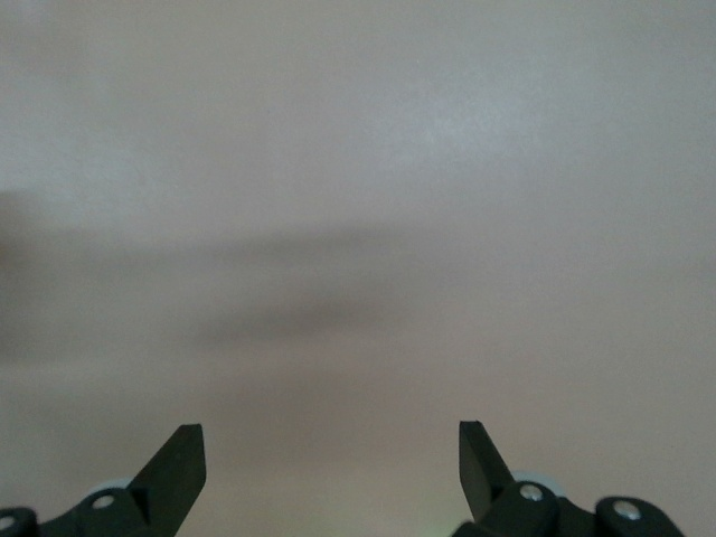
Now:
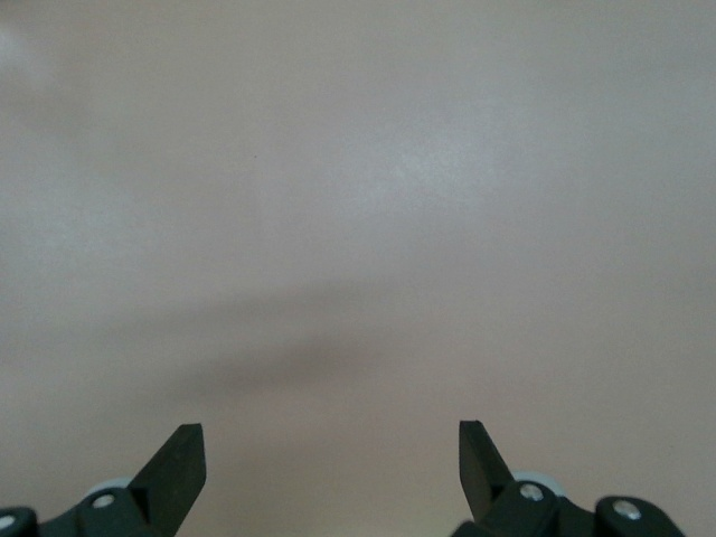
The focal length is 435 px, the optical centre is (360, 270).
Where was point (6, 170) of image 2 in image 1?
out of view
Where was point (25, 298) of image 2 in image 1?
[25, 253]
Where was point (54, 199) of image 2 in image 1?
[51, 149]
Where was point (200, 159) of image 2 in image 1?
[207, 111]
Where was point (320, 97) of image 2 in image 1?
[344, 44]
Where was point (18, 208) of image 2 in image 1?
[14, 157]
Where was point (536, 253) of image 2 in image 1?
[580, 239]
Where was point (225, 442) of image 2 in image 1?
[227, 414]
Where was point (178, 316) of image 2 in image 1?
[181, 282]
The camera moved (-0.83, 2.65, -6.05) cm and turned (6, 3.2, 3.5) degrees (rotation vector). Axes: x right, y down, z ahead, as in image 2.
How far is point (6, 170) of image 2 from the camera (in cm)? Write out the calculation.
Same point in image 1: out of view, so can't triangulate
Depth by eye: about 61.1 cm
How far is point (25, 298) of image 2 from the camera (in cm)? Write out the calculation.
Same point in image 1: (25, 253)
Lens distortion: small
With the camera's turn undone = (25, 253) rotated by (-6, -3.2, -3.5) degrees = (-16, 321)
Parallax in x = -16 - 25 = -41 px
Pixels from centre = -16 - 360 = -376 px
Depth = (focal length * move right - pixels from centre * move ahead) / parallax = (435 * (-0.83) - (-376) * (-6.05)) / (-41) = (-361.05 - 2274.8) / (-41) = -2635.85 / (-41) = 64.3 cm
